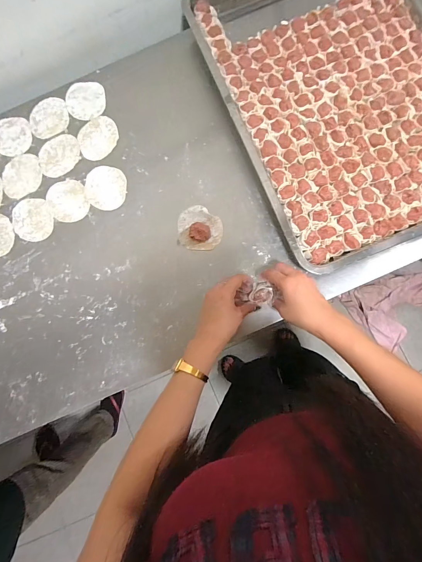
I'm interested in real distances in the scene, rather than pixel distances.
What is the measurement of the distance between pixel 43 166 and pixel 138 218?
0.220 meters

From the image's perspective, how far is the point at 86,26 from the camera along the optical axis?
21.96 inches

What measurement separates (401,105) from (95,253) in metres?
0.601

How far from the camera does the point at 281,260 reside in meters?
0.519

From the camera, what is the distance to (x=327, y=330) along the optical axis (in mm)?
380

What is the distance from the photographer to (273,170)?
1.665 feet

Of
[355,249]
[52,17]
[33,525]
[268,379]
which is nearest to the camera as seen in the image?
[355,249]

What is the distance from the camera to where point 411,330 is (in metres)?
1.203

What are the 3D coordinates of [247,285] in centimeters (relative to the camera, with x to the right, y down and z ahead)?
(6.4, 0.7, 50.5)

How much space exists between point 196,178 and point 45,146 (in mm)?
310

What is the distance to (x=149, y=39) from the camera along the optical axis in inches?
24.28

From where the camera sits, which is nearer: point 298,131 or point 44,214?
point 298,131

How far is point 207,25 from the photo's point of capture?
0.553 m

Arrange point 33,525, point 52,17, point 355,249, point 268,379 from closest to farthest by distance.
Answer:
point 355,249 → point 52,17 → point 33,525 → point 268,379

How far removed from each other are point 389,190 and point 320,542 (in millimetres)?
499

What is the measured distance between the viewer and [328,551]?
0.147 metres

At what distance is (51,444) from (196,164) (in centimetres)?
133.5

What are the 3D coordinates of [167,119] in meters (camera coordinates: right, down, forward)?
(-0.084, -0.311, 0.568)

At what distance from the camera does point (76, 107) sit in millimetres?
587

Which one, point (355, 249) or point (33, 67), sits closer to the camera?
point (355, 249)

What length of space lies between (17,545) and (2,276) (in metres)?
0.734

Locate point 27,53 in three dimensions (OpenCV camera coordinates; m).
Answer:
(-0.338, -0.421, 0.550)

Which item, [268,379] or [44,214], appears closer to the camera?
[44,214]
